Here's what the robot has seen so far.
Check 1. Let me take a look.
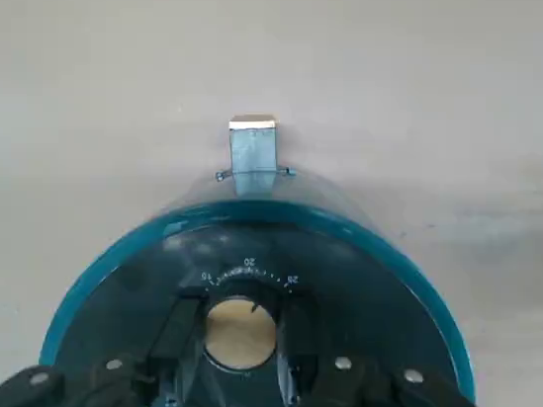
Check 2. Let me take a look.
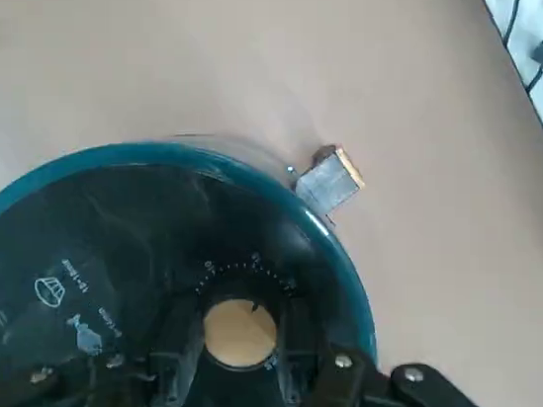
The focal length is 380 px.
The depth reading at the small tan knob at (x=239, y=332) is 6 inches.
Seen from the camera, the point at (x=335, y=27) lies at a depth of 16 inches.
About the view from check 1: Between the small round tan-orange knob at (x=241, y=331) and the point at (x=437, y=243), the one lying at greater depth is the point at (x=437, y=243).
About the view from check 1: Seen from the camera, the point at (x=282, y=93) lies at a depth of 16 inches.
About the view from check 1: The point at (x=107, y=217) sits 17 inches from the camera.
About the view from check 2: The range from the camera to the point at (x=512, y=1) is 16 inches.
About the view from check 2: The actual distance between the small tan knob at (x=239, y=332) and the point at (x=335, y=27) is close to 14 inches.
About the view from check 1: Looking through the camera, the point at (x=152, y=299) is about 7 inches away.
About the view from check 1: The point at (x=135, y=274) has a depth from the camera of 7 inches.
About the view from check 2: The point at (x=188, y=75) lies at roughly 16 inches from the camera.
